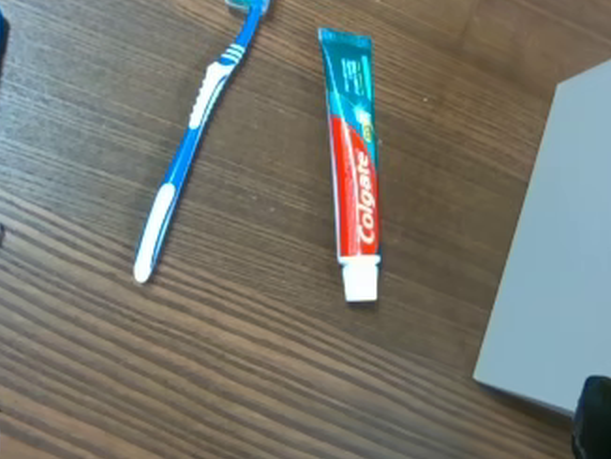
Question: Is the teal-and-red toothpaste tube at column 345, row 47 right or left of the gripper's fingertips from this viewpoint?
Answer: right

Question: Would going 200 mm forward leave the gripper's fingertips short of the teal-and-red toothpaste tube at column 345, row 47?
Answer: Yes

